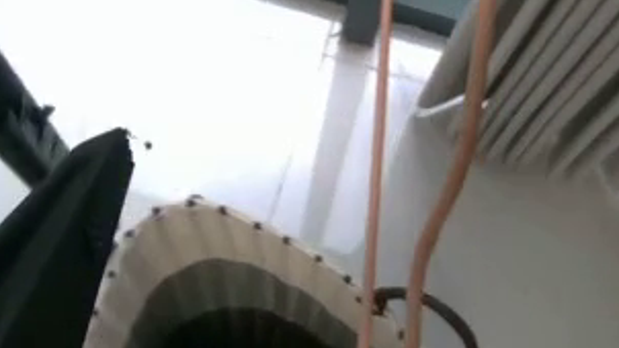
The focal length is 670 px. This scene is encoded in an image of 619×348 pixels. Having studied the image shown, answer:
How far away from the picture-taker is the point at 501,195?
1181mm

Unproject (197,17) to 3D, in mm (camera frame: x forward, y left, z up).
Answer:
(1188, 198, 281)

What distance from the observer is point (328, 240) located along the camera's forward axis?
1.118m

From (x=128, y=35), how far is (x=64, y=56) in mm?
112

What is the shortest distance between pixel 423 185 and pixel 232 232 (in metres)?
0.552

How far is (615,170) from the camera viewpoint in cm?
115.8

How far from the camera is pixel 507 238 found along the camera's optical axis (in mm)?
1156

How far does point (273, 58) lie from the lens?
118.6 centimetres

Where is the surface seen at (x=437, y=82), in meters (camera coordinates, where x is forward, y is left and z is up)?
(1.129, -0.222, 0.156)

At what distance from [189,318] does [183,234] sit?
189 mm

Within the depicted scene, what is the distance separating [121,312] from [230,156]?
442 mm

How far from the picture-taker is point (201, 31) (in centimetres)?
118.2

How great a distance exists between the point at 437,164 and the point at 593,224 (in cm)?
30.7

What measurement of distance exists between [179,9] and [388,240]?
1.815 ft

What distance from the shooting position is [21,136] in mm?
429

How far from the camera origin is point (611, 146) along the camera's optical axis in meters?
1.068

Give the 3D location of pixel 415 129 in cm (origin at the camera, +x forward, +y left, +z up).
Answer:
(119.0, -19.3, 7.9)

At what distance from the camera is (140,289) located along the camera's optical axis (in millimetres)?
752
